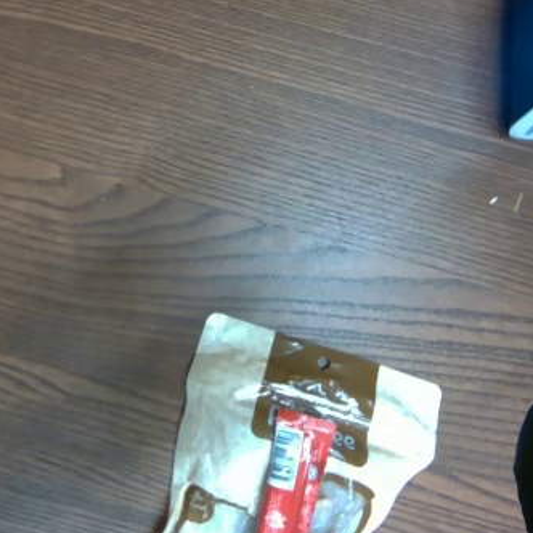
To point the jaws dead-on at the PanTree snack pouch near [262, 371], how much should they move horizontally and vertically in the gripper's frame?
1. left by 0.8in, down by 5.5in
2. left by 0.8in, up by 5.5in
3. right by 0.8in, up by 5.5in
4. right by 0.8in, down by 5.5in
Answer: 4.
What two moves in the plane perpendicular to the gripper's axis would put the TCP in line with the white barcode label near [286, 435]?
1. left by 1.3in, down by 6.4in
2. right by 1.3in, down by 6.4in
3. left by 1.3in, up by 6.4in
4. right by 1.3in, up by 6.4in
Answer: 2.
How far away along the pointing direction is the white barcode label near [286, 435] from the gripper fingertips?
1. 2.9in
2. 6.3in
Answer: 2.
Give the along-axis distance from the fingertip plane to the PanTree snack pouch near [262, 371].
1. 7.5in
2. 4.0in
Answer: 1.
